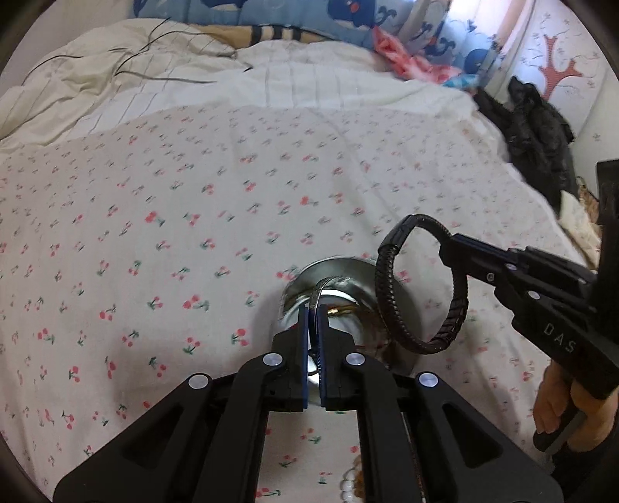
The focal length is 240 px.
> Work out how far the surface at (x=332, y=108) is from the camera's viewpoint. [millimeters] Leave out the unit.
430
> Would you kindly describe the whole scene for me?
Two black grippers are working over a bed with a patterned sheet, one reaching in from the bottom and the other from the right, where a person's hand is visible. A shiny round metal container sits on the bed, and part of a string of white beads shows near the bottom. Rumpled bedding, a dark cable and blue printed fabric are in the background, with a dark bundle at the right.
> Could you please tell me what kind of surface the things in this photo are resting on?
They are resting on a bed covered with a white sheet that has a small red cherry-like print.
> Depth of the surface at (x=472, y=167) minus depth of the surface at (x=324, y=142) in millimeters? Leave out the unit.
98
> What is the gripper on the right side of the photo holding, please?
A dark, braided-looking bracelet or band.
